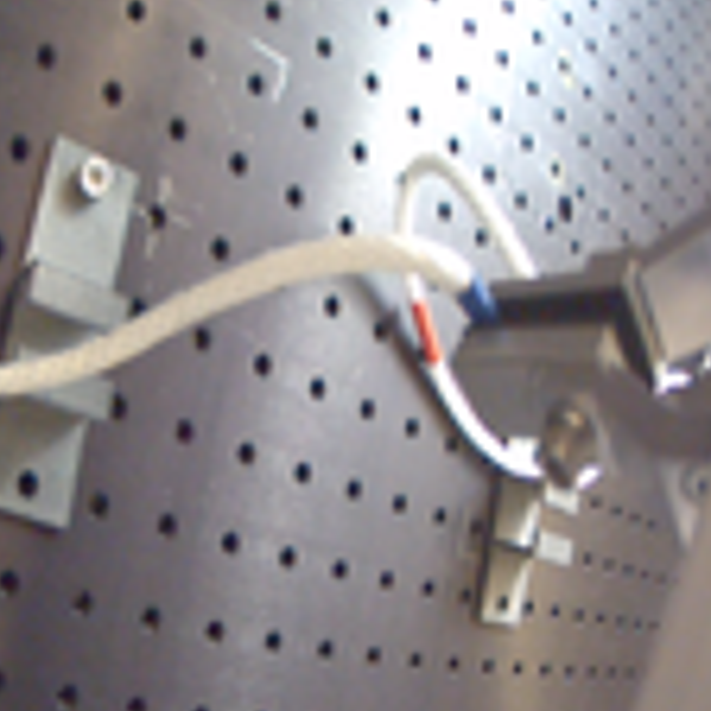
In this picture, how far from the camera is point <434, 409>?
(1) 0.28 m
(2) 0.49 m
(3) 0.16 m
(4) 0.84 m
1
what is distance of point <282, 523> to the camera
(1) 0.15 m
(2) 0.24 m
2
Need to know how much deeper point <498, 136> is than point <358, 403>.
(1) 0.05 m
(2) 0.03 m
1
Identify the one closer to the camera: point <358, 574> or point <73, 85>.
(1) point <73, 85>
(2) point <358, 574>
1
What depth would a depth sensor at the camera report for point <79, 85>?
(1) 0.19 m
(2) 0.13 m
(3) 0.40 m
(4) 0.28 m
1
